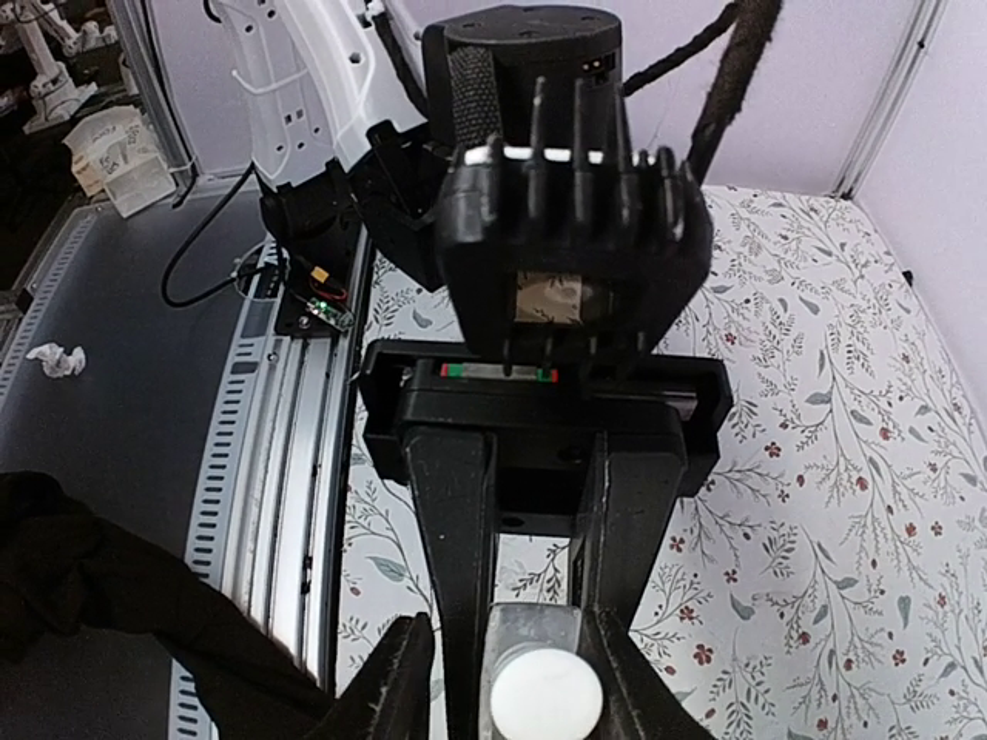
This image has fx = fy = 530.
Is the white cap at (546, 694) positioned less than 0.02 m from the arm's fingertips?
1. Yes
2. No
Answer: 2
